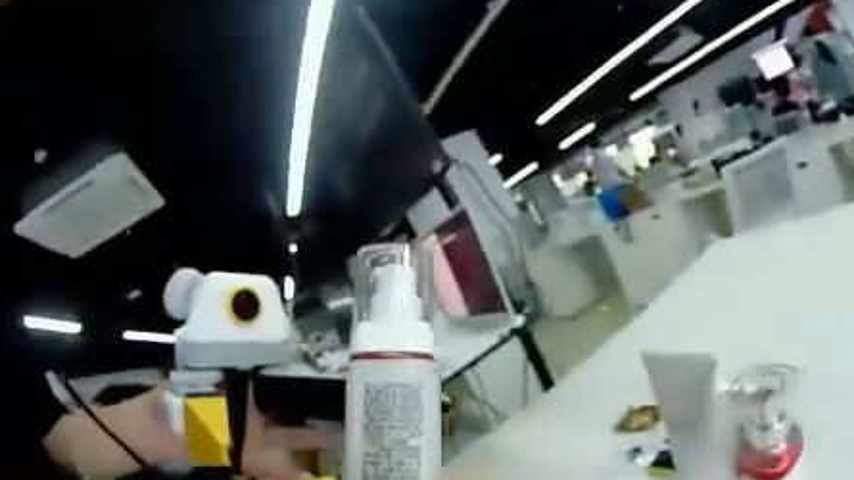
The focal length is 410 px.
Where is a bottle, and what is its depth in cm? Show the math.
Location: (392, 454)
Endpoints: (346, 433), (440, 433)
Size in the image = 440 − 346 = 94 px
Physical size ≈ 2.6 cm
Distance = focal length × physical size / size in the image = 410 × 2.6 / 94 = 11.3 cm
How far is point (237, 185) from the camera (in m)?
3.633
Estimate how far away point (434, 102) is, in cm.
405.1
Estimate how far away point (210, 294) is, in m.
0.237
